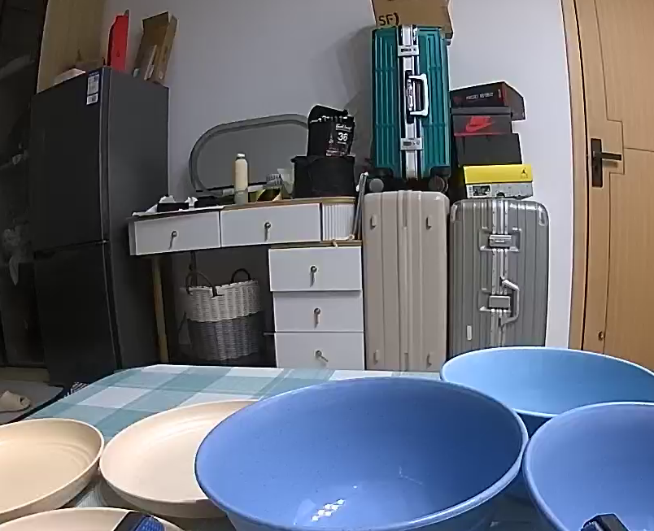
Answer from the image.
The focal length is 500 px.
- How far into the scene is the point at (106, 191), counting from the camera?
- 2.260 m, roughly.
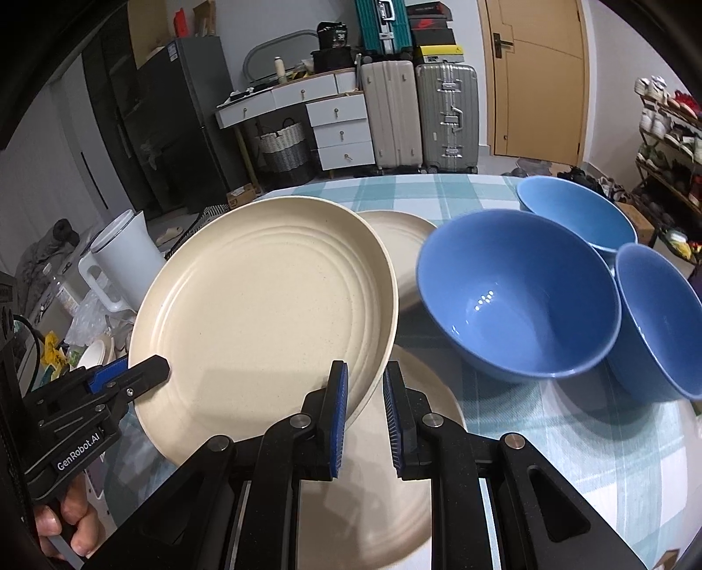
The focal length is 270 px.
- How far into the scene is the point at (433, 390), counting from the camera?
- 0.213 m, roughly.
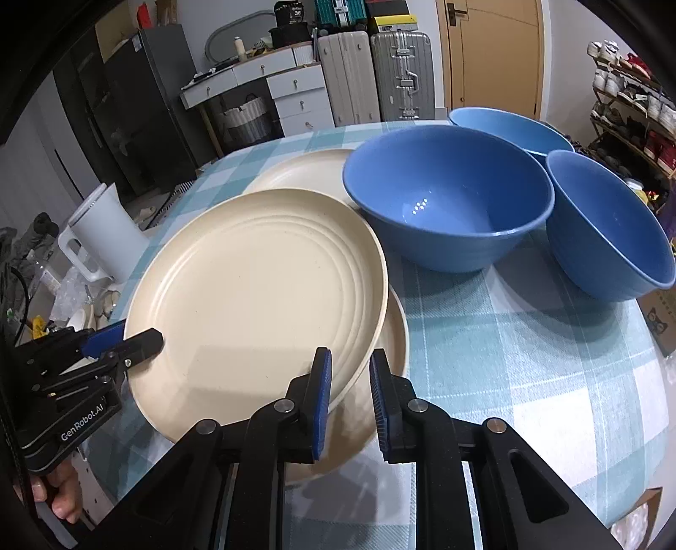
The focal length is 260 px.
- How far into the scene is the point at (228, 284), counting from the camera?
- 0.180 m, roughly.
